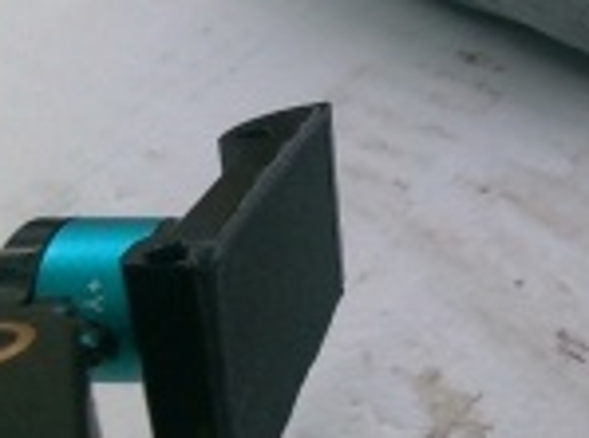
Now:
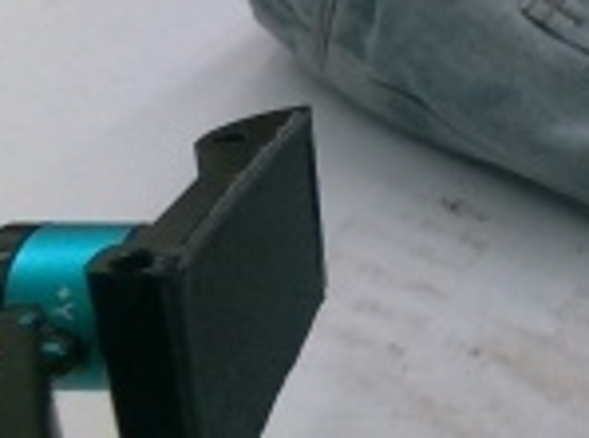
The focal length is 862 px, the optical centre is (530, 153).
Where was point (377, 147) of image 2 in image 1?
[395, 4]
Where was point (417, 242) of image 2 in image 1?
[429, 89]
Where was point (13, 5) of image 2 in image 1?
out of view
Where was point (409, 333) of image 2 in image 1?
[415, 171]
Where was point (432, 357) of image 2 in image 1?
[438, 193]
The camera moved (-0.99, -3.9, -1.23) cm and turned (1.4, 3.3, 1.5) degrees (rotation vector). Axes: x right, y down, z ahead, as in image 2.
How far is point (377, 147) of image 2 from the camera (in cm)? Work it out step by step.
Same point in image 1: (395, 4)
Lens distortion: small
With the camera's turn undone = (395, 4) rotated by (-1.4, -3.3, -1.5) degrees = (341, 28)
Parallax in y = 28 − 147 = -119 px
Pixels from centre = 28 − 153 = -125 px
Depth = (focal length × move down − pixels from centre × move ahead) / parallax = (862 × (-3.9) − (-125) × (-1.23)) / (-119) = (-3361.8 − 153.75) / (-119) = -3515.55 / (-119) = 29.5 cm
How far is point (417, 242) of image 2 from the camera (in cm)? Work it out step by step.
Same point in image 1: (429, 89)
Lens distortion: small
With the camera's turn undone = (429, 89) rotated by (-1.4, -3.3, -1.5) degrees = (377, 113)
Parallax in y = 113 − 242 = -129 px
Pixels from centre = 113 − 153 = -40 px
Depth = (focal length × move down − pixels from centre × move ahead) / parallax = (862 × (-3.9) − (-40) × (-1.23)) / (-129) = (-3361.8 − 49.2) / (-129) = -3411 / (-129) = 26.4 cm
